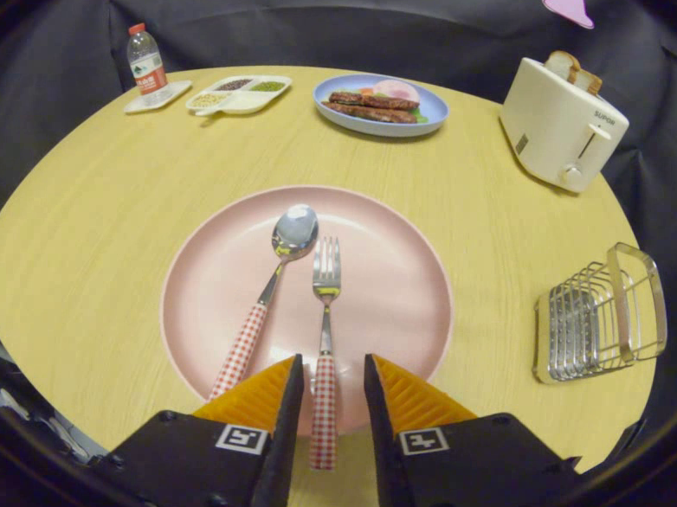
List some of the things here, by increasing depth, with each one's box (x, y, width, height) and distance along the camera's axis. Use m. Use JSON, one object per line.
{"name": "pink plate", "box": [161, 186, 292, 247], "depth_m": 0.198}
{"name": "fork with checkered handle", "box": [309, 237, 32, 234], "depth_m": 0.207}
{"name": "spoon with checkered handle", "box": [208, 204, 111, 197], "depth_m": 0.220}
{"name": "white divided dish", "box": [186, 75, 106, 40], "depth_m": 0.363}
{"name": "blue plate", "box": [313, 74, 136, 63], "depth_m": 0.385}

